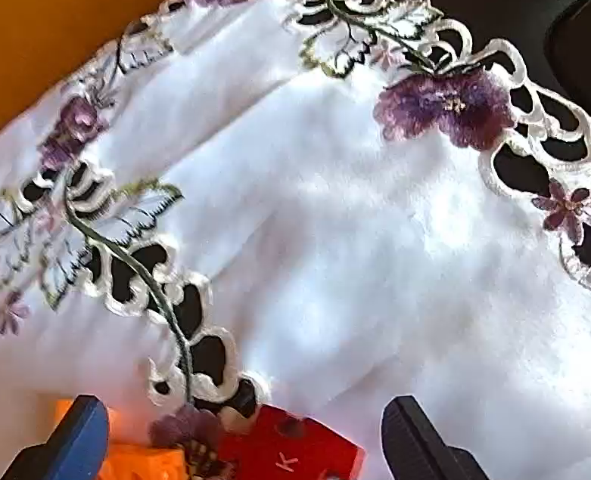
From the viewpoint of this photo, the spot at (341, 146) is 20.1 centimetres away.
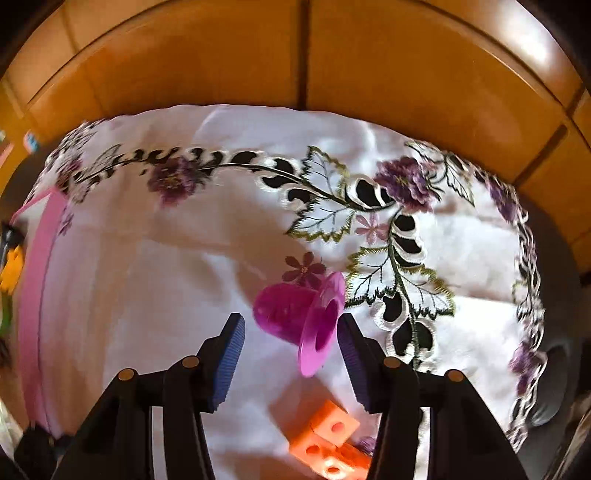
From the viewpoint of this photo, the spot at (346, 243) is 15.5 centimetres away.
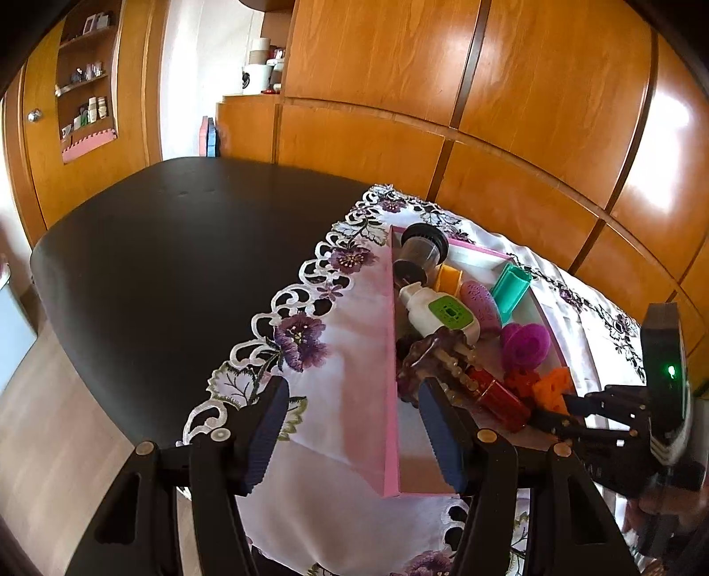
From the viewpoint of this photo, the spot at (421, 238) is 28.3 centimetres away.
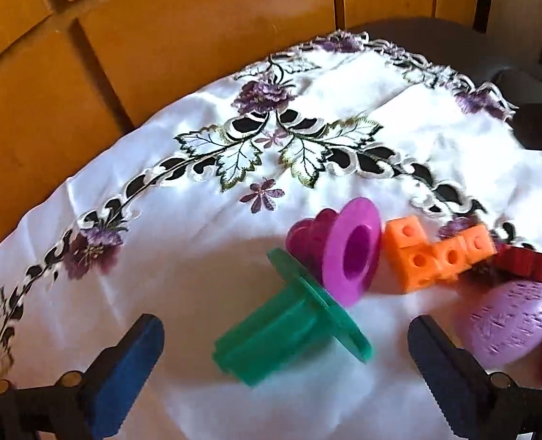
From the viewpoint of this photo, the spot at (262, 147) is 23.3 centimetres away.
